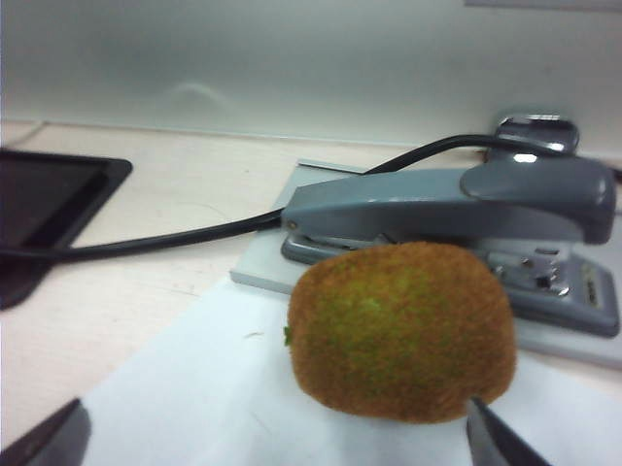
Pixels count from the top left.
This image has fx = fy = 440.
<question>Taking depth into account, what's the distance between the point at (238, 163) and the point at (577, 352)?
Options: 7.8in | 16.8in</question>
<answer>7.8in</answer>
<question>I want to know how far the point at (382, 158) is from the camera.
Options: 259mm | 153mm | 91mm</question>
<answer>259mm</answer>
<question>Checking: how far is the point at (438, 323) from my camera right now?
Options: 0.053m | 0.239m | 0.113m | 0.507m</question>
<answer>0.113m</answer>
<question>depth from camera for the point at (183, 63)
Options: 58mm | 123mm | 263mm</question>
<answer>263mm</answer>
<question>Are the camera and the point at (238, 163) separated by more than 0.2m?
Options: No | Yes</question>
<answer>Yes</answer>
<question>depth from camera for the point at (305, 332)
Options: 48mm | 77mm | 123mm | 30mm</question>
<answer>123mm</answer>
